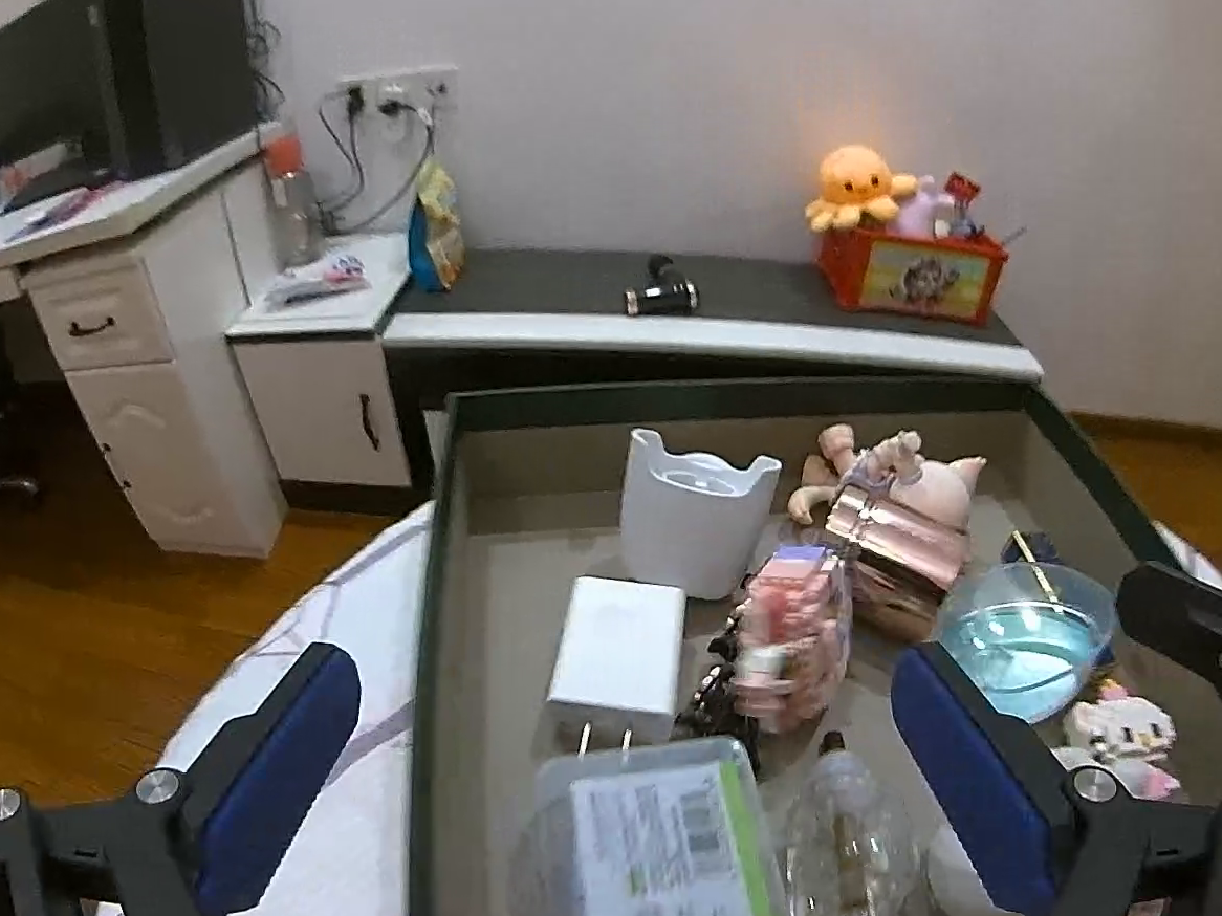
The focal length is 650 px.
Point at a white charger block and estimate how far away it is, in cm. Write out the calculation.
Position in the image: (620, 645)
Edges: (558, 653), (678, 668)
Apparent size = sqrt((678 - 558)^2 + (668 - 653)^2) = 121 px
Physical size: about 3.8 cm
Distance = focal length * physical size / apparent size = 650 * 3.8 / 121 = 20.4 cm
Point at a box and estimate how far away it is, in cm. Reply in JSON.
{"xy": [882, 271], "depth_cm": 105.7}
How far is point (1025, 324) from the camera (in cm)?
133.1
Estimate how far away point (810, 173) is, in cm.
115.0
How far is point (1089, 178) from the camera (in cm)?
107.8
